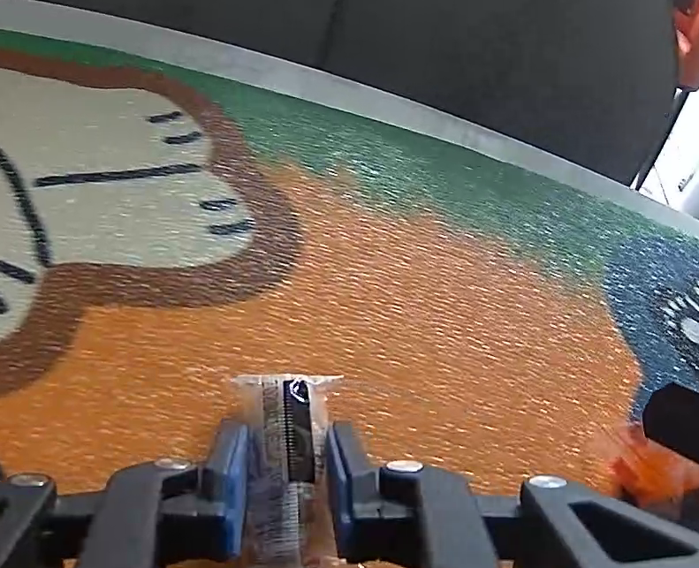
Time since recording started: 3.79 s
Can you measure the table at (474,134) to the cartoon-printed mat at (386,306) (centimetres)?
Answer:
12.9
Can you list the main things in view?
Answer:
Gripper jaws, a clear-wrapped packet, a colorful printed surface
Guess how far pixel (630,194) is from the lens. Report lengths in centimetres.
Answer:
32.4
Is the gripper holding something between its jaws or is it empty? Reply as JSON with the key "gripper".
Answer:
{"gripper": "holding something"}
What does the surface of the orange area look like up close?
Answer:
It has a fine, rippled texture with small shiny highlights.
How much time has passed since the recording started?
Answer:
3.79 s
So how far away from us is the cartoon-printed mat at (386,306) in this picture (centimetres)?
Answer:
22.1
please estimate depth for pixel (66,58)
Report lengths in centimetres.
Answer:
26.0
